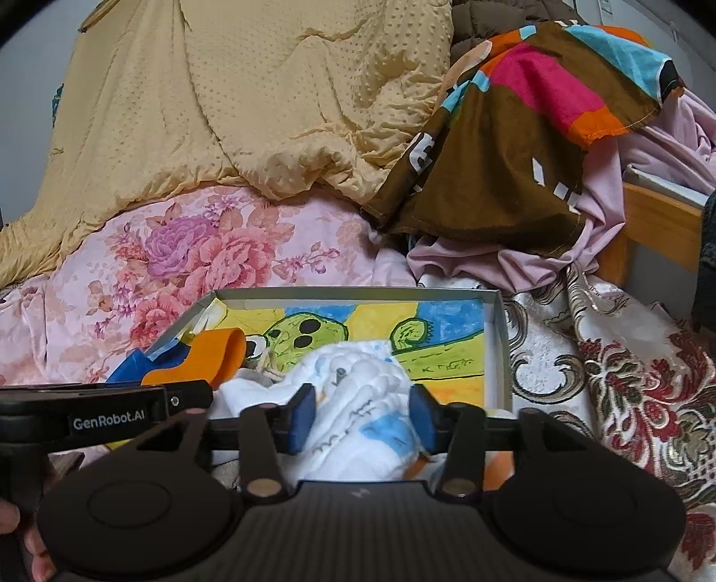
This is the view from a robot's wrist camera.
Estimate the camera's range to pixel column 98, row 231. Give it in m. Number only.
0.505
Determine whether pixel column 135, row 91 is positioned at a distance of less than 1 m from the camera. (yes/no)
Yes
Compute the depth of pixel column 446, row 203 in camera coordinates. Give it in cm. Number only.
33.9
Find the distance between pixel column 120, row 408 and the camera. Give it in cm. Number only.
10.3
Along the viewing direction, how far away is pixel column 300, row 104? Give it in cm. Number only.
63.0
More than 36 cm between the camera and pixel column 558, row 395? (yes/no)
No
